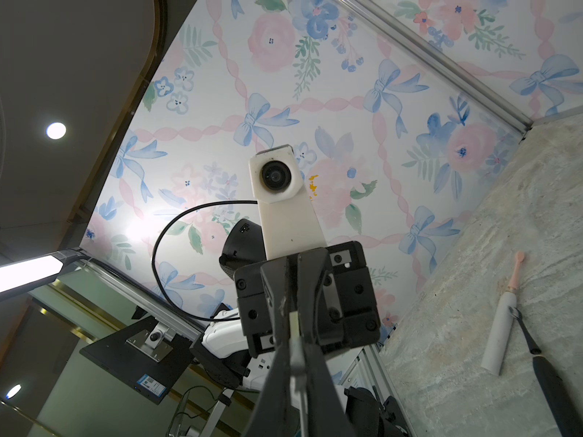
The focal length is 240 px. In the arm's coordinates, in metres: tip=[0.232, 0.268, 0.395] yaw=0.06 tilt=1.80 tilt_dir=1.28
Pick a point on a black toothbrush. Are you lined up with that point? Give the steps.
Black toothbrush: at (570, 425)
Going straight down, the gripper lands at: (303, 358)
Offset right in the image ~ 0.026 m
Offset up in the image ~ 0.183 m (measured parallel to the ground, though from here the point appears below the landing spot)
Image right, in the arm's axes = (cos(yaw), sin(yaw)) = (cos(0.06), sin(0.06)) = (0.998, 0.060)
Image up, in the arm's axes = (-sin(yaw), cos(yaw)) = (-0.060, 0.998)
Move = offset right * image right + offset up * image up = 0.026 * (0.998, 0.060) + 0.183 * (-0.060, 0.998) = (0.015, 0.184) m
Target = tip + move = (0.232, 0.268) + (0.015, 0.184) = (0.247, 0.452) m
Distance to move = sqrt(0.015**2 + 0.184**2) = 0.185 m
Lined up (within 0.02 m)? 0.185 >= 0.02, so no
